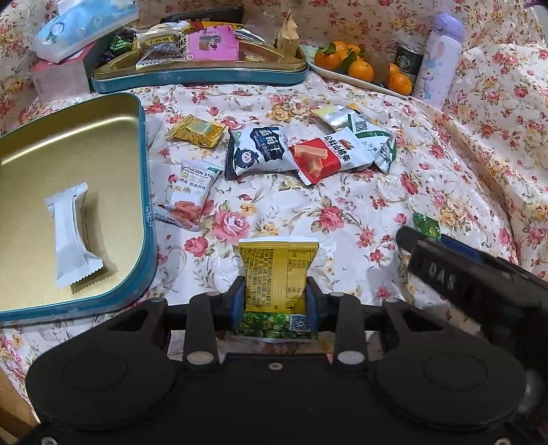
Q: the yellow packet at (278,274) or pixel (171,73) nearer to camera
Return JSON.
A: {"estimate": "yellow packet at (278,274)"}
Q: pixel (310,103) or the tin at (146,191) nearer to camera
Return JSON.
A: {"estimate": "tin at (146,191)"}
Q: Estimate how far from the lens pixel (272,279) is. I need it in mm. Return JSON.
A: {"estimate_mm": 143}
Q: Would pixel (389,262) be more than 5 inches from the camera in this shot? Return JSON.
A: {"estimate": true}
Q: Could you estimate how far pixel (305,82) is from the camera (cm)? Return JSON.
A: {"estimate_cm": 31.2}
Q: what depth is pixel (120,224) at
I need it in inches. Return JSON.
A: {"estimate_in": 6.7}
